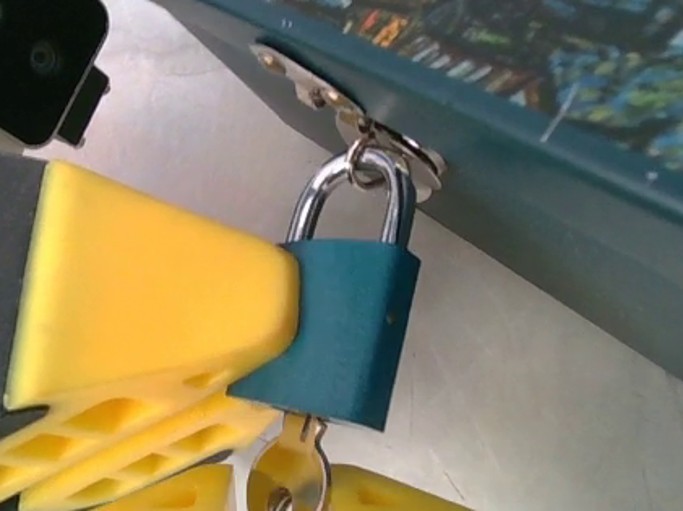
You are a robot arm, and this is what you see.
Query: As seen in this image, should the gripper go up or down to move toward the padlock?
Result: up
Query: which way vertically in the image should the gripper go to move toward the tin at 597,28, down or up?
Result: up
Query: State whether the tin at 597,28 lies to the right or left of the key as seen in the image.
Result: right
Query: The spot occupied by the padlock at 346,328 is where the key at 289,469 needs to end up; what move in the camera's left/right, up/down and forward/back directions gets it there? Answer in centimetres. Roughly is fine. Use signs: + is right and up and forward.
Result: [1, 2, 0]
